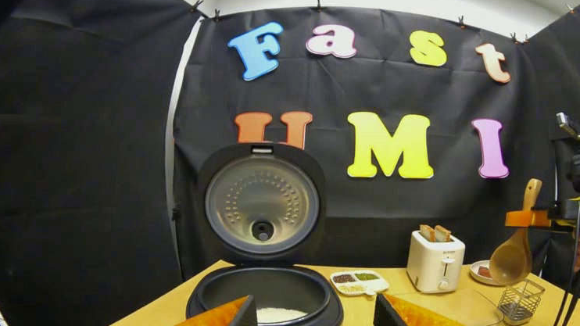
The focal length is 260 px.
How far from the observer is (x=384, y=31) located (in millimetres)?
925

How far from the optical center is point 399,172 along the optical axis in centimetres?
85.3

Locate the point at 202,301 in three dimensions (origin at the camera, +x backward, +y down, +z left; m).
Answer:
(-0.257, 0.192, 0.119)

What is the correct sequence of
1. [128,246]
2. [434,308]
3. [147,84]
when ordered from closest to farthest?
1. [434,308]
2. [128,246]
3. [147,84]

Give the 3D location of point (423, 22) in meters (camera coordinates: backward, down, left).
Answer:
(-0.912, -0.820, -0.604)

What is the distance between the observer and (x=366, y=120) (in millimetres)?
896

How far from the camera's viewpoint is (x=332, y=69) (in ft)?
3.083

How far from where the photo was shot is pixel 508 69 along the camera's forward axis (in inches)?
30.58

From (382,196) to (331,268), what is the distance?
0.346 m

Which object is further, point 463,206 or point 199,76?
point 199,76

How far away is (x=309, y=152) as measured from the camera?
90.7 cm

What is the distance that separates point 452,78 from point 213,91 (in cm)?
102.6

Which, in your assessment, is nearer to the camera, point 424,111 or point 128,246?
point 128,246

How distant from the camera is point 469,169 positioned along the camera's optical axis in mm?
779

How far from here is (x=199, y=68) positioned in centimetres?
100.3

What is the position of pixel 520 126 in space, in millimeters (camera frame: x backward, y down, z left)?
(-720, -229, -971)

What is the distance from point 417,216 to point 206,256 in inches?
33.32

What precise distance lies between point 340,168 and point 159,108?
0.767m

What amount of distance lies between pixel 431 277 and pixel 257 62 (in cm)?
106.5

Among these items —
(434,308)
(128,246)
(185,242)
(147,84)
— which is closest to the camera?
(434,308)

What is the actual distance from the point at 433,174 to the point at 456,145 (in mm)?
170

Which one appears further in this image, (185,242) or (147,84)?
(185,242)

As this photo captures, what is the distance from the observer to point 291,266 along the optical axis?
1.312 ft
